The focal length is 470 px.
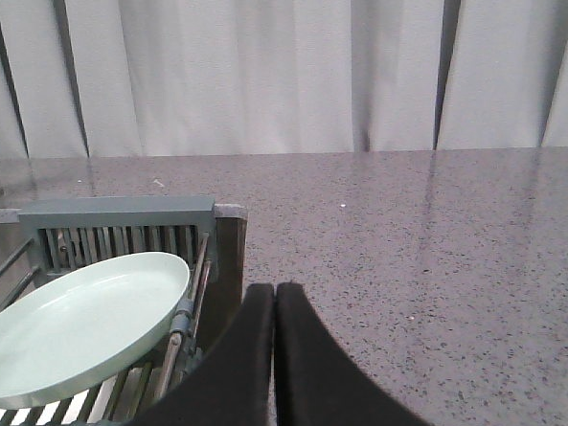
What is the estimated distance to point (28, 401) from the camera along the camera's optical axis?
299mm

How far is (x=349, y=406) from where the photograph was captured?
0.069 m

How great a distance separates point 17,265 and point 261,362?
46.4 centimetres

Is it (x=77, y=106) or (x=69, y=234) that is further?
(x=77, y=106)

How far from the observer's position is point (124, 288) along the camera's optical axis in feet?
1.447

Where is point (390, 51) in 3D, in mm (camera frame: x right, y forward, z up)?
(136, 610, 208)

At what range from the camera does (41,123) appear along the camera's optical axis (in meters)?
0.632

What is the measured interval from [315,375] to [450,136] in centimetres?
63.3

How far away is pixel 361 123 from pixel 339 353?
595 millimetres

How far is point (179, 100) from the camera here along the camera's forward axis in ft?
2.065

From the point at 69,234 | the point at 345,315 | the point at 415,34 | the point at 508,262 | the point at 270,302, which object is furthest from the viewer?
the point at 415,34

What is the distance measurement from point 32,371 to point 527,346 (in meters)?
0.335

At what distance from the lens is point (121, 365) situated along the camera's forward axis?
31.5cm

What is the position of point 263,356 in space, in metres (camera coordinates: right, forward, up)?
(-0.004, 0.084, -0.025)

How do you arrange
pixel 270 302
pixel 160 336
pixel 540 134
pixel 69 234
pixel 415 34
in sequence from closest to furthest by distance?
pixel 270 302 < pixel 160 336 < pixel 69 234 < pixel 415 34 < pixel 540 134

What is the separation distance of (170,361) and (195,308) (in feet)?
0.234

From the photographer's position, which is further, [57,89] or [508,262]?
[57,89]

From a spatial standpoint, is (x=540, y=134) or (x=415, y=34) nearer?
(x=415, y=34)

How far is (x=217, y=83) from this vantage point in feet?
2.033

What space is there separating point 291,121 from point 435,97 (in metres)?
0.192

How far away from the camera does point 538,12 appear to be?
1.907 ft

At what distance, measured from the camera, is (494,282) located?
13.45 inches

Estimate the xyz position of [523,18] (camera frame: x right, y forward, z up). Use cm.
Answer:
(29.1, 58.4, 23.7)
